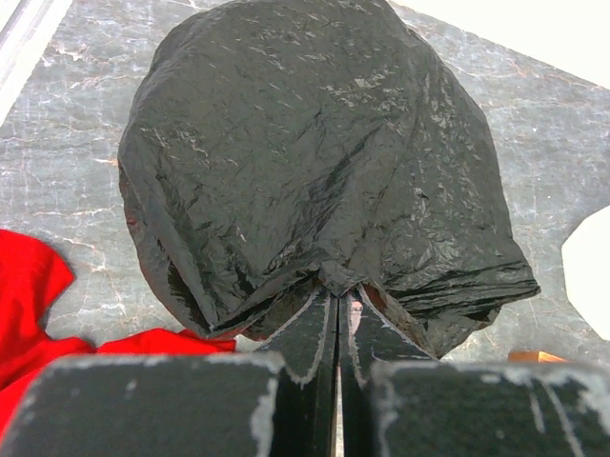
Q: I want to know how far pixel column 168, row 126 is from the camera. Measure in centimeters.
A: 23.7cm.
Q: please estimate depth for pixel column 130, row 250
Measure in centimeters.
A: 38.1cm.
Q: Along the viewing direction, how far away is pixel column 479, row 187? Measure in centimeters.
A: 37.9cm.
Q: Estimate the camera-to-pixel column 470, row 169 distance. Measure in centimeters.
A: 37.5cm.
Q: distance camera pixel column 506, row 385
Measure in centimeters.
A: 3.1cm.
